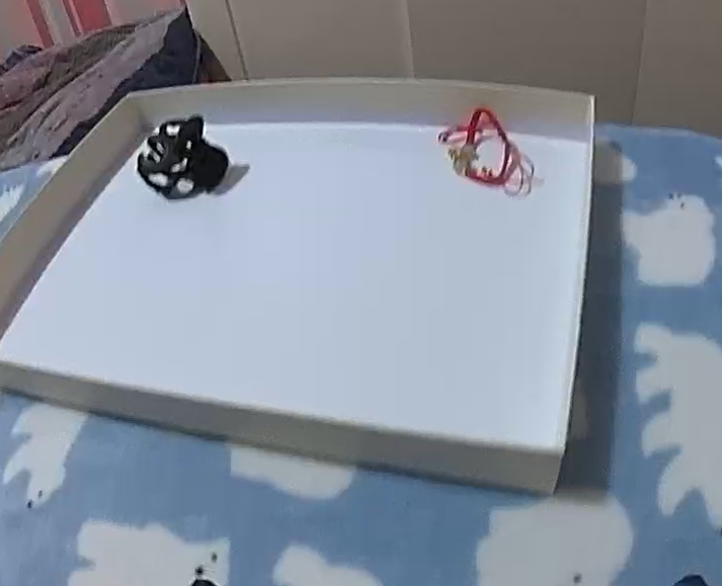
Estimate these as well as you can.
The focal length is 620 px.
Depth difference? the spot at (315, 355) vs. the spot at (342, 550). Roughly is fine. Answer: 0.06 m.
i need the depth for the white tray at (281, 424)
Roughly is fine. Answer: 0.23 m.
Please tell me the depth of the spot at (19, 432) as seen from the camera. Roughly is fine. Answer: 0.29 m.
